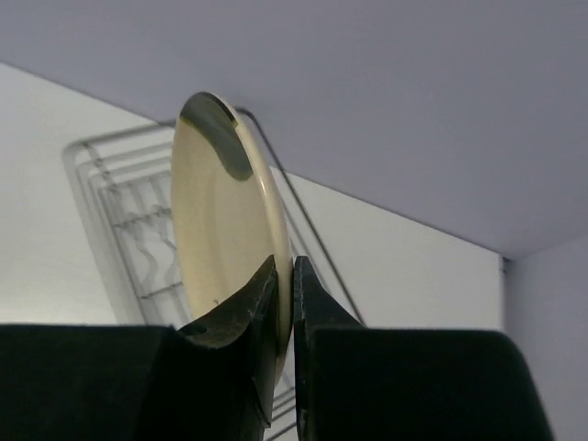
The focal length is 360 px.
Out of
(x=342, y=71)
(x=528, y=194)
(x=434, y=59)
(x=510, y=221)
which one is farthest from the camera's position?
(x=510, y=221)

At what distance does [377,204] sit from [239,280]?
0.51 m

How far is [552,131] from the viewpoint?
0.45 m

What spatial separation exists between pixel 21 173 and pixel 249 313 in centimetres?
59.4

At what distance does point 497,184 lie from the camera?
0.55m

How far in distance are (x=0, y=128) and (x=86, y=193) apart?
16.8 cm

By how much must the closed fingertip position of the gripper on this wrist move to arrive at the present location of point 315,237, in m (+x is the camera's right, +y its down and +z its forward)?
(0.028, 0.013, 0.450)

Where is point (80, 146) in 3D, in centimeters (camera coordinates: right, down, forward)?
(-34.6, -11.1, 55.7)

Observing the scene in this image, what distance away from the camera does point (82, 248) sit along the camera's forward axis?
0.50 metres

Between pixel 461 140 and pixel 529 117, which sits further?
pixel 461 140

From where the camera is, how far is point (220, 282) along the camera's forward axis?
0.702ft

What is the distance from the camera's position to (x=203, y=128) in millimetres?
189

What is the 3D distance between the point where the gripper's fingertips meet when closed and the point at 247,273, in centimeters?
4.3

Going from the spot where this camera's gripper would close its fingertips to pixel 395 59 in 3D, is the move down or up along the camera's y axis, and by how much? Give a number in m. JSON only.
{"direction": "up", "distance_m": 0.204}

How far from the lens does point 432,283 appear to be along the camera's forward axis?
0.62 metres

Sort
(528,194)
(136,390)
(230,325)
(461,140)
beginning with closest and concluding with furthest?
(136,390), (230,325), (461,140), (528,194)

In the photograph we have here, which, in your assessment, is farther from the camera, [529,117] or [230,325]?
[529,117]

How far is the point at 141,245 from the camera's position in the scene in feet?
1.71

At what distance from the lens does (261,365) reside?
0.07m

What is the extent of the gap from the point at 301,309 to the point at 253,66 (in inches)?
17.91

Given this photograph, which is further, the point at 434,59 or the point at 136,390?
the point at 434,59

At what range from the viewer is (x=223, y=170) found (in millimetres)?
189

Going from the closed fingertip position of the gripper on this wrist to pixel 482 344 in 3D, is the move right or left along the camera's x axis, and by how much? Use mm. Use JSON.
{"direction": "right", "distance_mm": 22}

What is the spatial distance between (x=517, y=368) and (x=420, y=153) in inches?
21.23

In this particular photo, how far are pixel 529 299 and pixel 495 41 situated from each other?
1.633 ft

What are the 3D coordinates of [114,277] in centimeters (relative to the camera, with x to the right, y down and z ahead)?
(-26.0, 8.2, 49.5)

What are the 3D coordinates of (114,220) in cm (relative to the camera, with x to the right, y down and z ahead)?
(-27.5, 0.3, 52.5)
